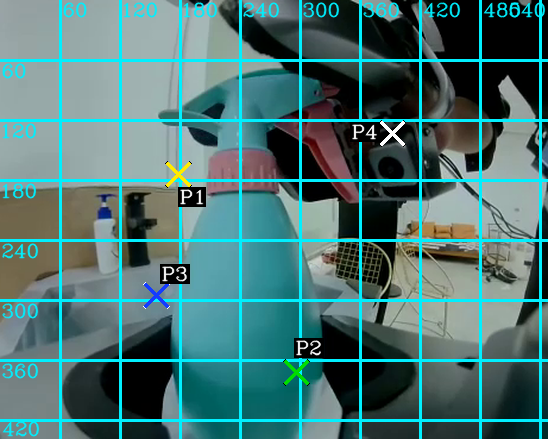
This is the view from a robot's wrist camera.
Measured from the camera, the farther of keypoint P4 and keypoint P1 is keypoint P1.
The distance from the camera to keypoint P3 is 353 mm.
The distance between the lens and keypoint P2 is 43 mm.
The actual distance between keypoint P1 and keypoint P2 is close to 637 mm.
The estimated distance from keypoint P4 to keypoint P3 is 497 mm.
